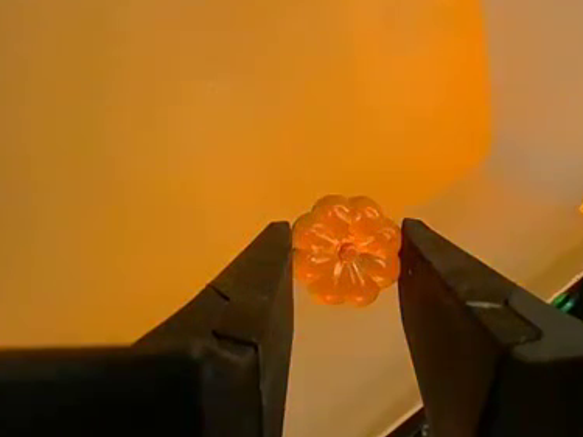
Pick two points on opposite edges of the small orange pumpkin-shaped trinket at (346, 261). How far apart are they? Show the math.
Real span ≈ 2.1 cm
Edge pixels: (346, 198), (346, 300)
Span in pixels = 300 − 198 = 102 px
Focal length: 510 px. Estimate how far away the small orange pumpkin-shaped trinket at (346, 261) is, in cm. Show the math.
Depth = focal length × real span ÷ span in pixels = 510 × 2.1 ÷ 102 = 10.5 cm
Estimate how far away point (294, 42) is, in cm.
16.5
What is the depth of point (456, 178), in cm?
22.4
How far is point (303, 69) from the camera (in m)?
0.170
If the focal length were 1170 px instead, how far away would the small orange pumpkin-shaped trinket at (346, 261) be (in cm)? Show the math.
Depth = focal length × real span ÷ span in pixels = 1170 × 2.1 ÷ 102 = 24.1 cm
